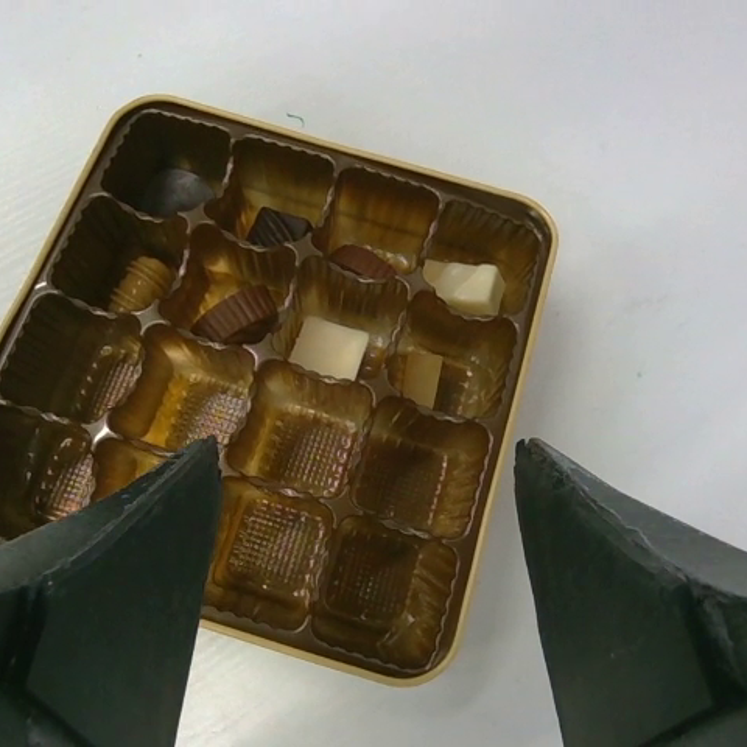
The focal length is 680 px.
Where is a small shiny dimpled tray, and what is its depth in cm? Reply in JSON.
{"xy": [282, 296], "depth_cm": 26.4}
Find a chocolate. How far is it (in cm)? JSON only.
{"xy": [237, 322], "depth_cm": 26.2}
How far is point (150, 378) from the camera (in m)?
0.25
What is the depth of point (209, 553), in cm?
13.7
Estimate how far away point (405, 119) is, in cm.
33.4
